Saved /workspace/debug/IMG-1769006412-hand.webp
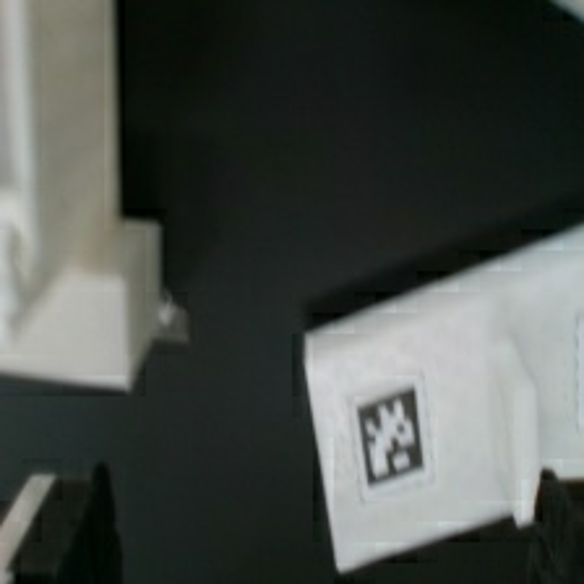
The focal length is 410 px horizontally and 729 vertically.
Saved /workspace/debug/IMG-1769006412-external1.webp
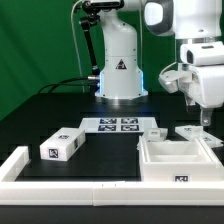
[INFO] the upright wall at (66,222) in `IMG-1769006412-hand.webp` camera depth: 0.108 m
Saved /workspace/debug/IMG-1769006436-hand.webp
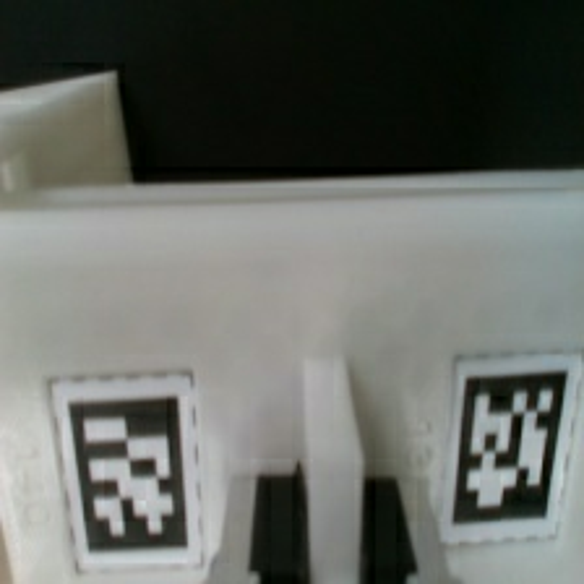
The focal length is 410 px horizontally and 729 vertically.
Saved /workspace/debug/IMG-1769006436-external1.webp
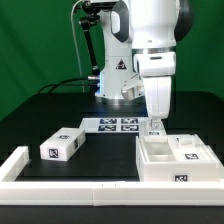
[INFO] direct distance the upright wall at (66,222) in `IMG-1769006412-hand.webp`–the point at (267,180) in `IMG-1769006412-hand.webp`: 0.059 m
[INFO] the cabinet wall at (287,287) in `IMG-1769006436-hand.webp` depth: 0.070 m
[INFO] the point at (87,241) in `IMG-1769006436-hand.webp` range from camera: 0.067 m
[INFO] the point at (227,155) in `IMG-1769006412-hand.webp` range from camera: 0.136 m
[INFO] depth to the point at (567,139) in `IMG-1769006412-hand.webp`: 0.132 m
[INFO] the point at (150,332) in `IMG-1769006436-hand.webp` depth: 0.071 m
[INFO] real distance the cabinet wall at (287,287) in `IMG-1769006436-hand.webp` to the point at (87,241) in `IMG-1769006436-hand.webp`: 0.033 m
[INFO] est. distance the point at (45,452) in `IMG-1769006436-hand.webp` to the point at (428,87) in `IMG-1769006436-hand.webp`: 0.107 m
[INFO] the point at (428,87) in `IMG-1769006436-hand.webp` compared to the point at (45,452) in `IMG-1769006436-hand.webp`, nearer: The point at (45,452) in `IMG-1769006436-hand.webp`
